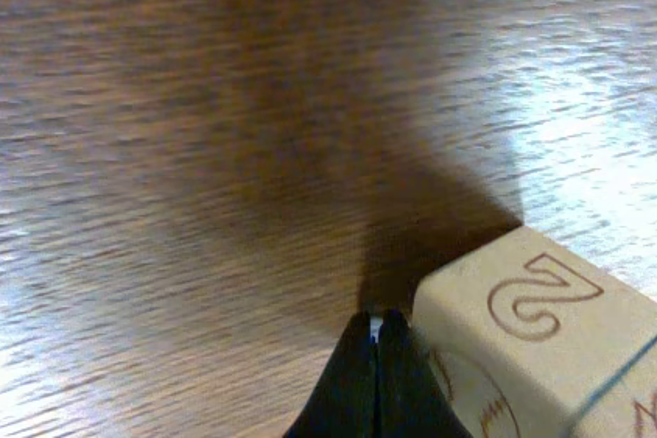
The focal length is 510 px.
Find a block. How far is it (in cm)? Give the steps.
Location: (531, 326)
Endpoints: (456, 262), (593, 395)
Apparent size = √((593 - 456)² + (395 - 262)²) = 191 px
Physical size ≈ 3.0 cm
Distance from the camera = focal length × physical size / apparent size = 510 × 3.0 / 191 = 8.0 cm
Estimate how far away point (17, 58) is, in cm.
6.1
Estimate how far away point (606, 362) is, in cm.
7.2
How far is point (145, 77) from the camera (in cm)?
6.6
